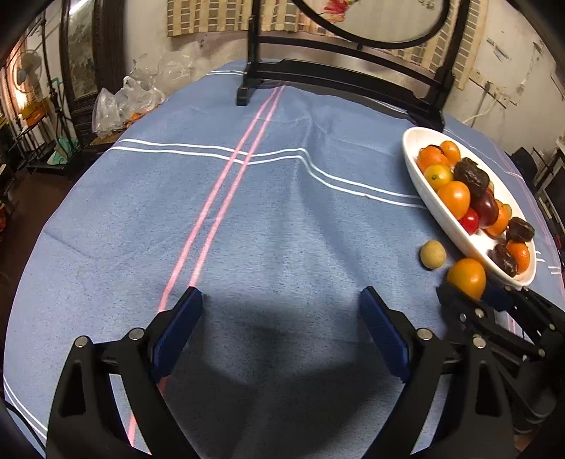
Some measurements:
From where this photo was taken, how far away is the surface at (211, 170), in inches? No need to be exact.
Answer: 7
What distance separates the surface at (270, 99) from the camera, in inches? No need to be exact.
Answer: 11
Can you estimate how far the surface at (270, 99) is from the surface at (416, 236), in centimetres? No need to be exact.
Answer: 28
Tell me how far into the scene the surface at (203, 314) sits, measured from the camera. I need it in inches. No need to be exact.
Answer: 5
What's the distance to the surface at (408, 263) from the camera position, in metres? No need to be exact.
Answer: 0.15
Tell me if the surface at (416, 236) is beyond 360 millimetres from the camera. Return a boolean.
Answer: False
